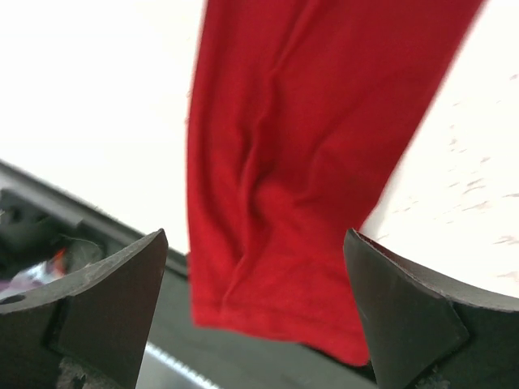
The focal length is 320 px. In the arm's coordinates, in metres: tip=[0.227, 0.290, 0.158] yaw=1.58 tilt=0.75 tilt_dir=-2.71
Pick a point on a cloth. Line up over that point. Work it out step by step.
Cloth: at (314, 91)
Where the gripper would land: (311, 191)
Gap right in the image ≈ 0.001 m
Gap up in the image ≈ 0.083 m
Image right, in the arm's axes = (cos(yaw), sin(yaw)) = (cos(1.58), sin(1.58)) = (-0.009, 1.000)
Image up, in the arm's axes = (-sin(yaw), cos(yaw)) = (-1.000, -0.009)
Move = gap right · image right + gap up · image up = 0.001 · (-0.009, 1.000) + 0.083 · (-1.000, -0.009) = (-0.083, 0.000) m
Target = tip + move = (0.227, 0.290) + (-0.083, 0.000) = (0.144, 0.290) m
Length of the move = √((-0.083)² + 0.000²) = 0.083 m
Lined up already (within 0.02 m)? 0.083 ≥ 0.02, so no
